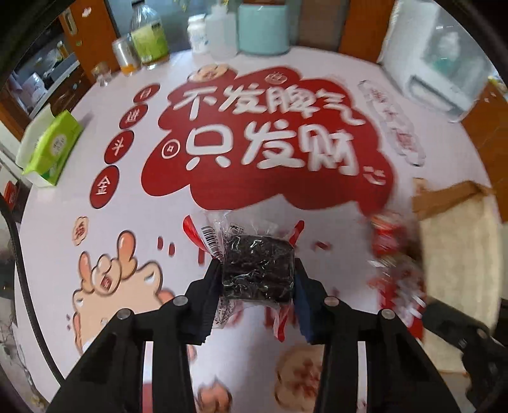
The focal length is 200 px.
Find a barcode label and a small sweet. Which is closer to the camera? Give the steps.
Barcode label: pixel (207, 231), depth ≈ 12.6 cm
Small sweet: pixel (258, 267), depth ≈ 10.3 cm
Compare the depths: 10.3 < 12.6
Answer: small sweet
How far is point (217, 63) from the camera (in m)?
0.30
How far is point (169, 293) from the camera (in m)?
0.16
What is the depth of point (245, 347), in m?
0.14
